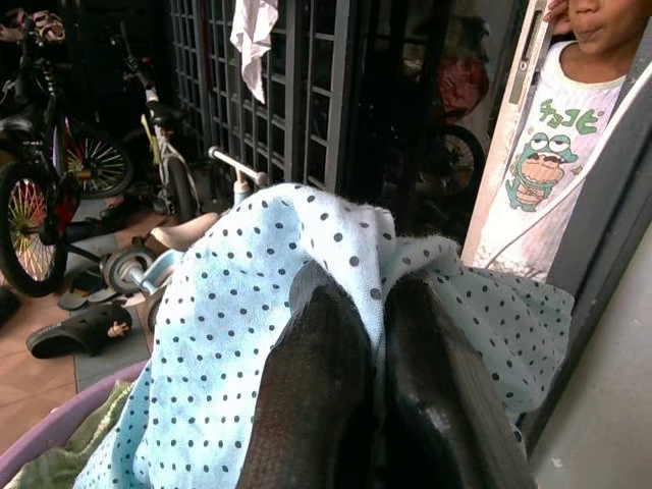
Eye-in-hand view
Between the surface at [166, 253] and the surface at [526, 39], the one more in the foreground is the surface at [526, 39].
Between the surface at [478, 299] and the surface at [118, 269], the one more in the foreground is the surface at [478, 299].
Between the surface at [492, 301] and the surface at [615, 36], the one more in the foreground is the surface at [492, 301].
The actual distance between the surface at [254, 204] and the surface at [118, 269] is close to 140cm.
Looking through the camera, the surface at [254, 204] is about 10cm away.
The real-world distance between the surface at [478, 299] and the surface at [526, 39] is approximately 82cm.
